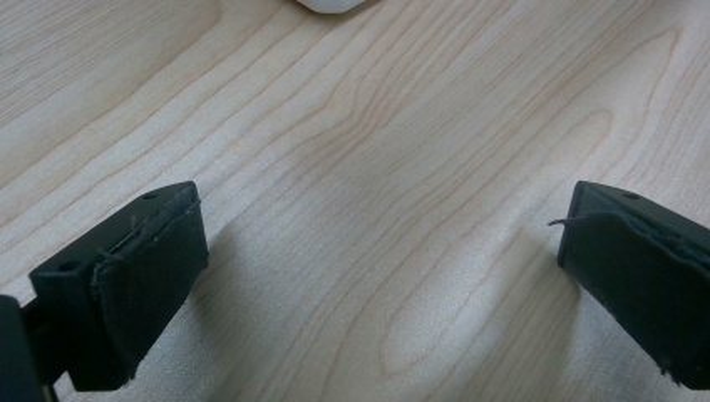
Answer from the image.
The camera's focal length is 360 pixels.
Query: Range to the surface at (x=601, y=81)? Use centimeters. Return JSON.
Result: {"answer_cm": 12.4}
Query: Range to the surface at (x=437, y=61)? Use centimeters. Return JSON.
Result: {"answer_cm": 12.7}
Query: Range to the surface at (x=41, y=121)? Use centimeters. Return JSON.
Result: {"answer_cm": 11.8}
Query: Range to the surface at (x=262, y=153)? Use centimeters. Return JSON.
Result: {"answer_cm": 11.3}
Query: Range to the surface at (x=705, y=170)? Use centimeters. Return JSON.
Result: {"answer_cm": 11.1}
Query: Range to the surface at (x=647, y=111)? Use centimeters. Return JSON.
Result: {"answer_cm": 11.9}
